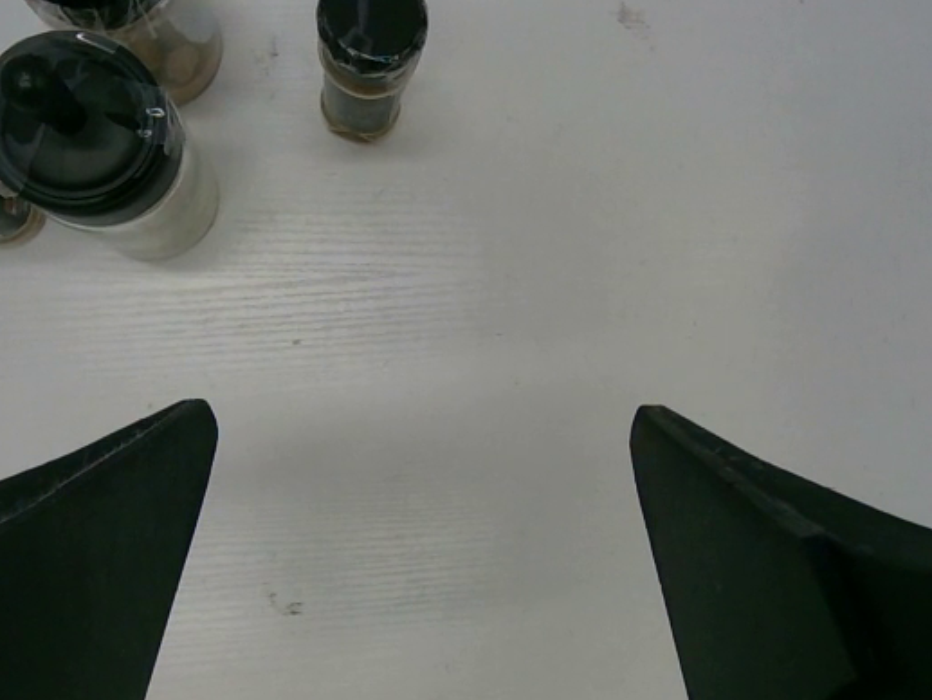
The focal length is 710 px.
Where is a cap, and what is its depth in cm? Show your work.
Location: (78, 127)
Edges: (16, 191), (142, 65)
Apparent size = √((142 − 16)² + (191 − 65)²) = 178 px
Physical size ≈ 5.9 cm
Distance from the camera = focal length × physical size / apparent size = 710 × 5.9 / 178 = 23.5 cm
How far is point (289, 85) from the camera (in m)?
0.351
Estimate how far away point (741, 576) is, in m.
0.095
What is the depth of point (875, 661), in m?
0.066
